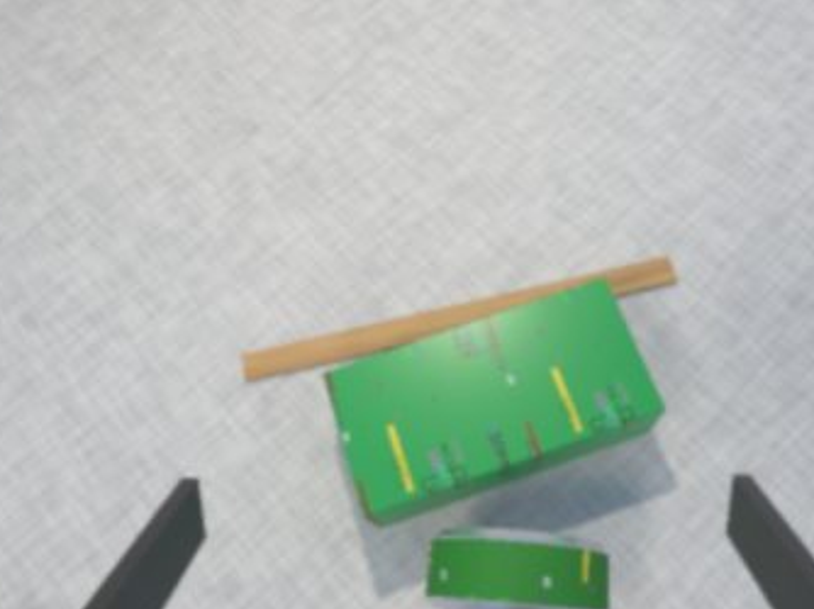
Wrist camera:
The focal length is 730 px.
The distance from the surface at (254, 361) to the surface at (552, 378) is 180 millimeters.
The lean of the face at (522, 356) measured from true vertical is 90°.
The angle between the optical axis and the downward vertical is 25°.
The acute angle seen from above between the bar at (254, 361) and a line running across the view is 11°.
